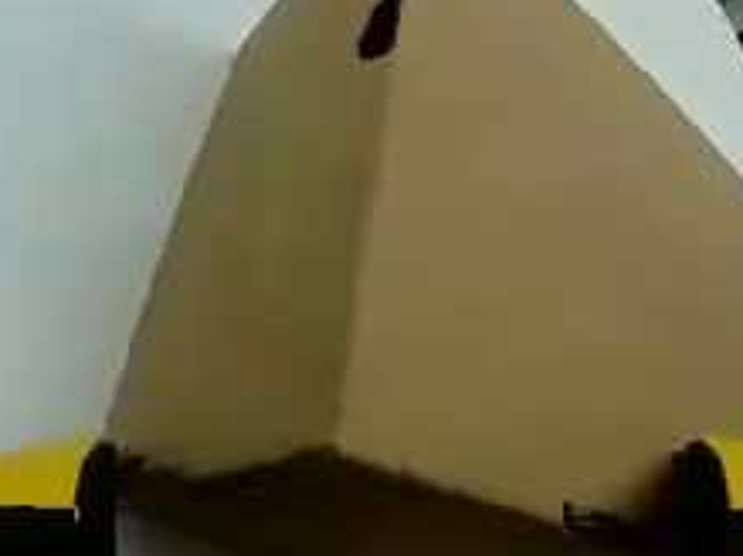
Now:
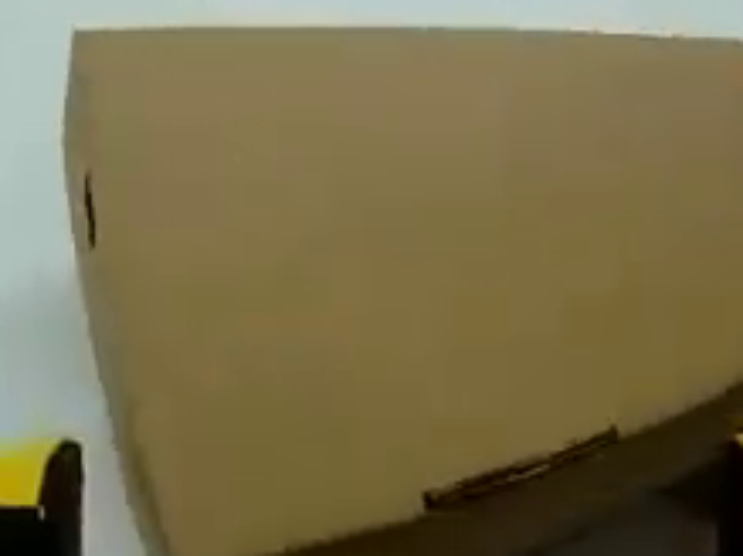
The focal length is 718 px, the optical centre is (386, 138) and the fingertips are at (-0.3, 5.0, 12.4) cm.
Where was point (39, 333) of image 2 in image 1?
[159, 83]
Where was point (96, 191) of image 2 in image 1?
[401, 11]
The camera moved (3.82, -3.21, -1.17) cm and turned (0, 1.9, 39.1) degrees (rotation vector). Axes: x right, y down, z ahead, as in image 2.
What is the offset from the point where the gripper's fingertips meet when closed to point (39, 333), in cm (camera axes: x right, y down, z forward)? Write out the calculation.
Match in image 1: (159, 83)
Lens distortion: too large to triangulate
Depth by eye ≈ 20.8 cm
Right of the camera ≈ -11.3 cm
Down from the camera ≈ 6.4 cm
From the fingertips = (right, down, depth) − fingertips = (-11.3, 6.4, 20.8) − (-0.3, 5.0, 12.4) = (-11.0, 1.4, 8.4) cm
Between the fingers? no
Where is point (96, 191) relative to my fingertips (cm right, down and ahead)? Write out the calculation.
Match in image 1: (401, 11)
Lens distortion: too large to triangulate
Depth by eye ≈ 13.5 cm
Right of the camera ≈ -5.8 cm
Down from the camera ≈ 1.1 cm
From the fingertips = (right, down, depth) − fingertips = (-5.8, 1.1, 13.5) − (-0.3, 5.0, 12.4) = (-5.5, -3.9, 1.1) cm
Between the fingers? no
